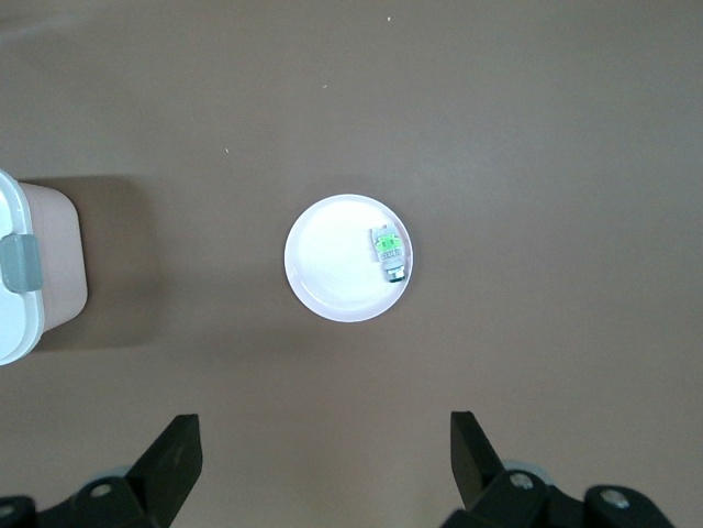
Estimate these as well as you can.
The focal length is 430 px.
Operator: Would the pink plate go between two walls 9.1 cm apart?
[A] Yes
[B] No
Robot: [B] No
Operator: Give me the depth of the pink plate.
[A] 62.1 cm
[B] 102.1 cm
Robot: [A] 62.1 cm
